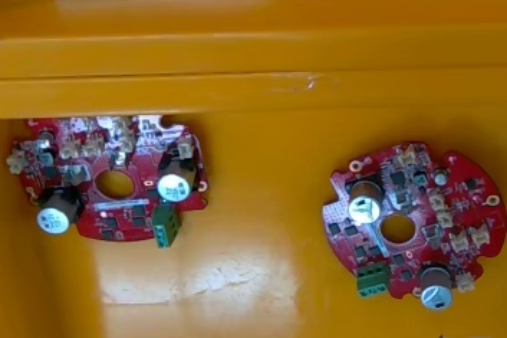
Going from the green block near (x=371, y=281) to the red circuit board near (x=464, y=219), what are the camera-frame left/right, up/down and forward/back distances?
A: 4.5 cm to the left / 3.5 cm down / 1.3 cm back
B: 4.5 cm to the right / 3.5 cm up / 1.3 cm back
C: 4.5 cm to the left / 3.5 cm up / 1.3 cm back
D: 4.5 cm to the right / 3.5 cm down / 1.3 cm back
B
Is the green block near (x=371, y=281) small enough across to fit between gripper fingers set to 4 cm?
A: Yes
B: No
A
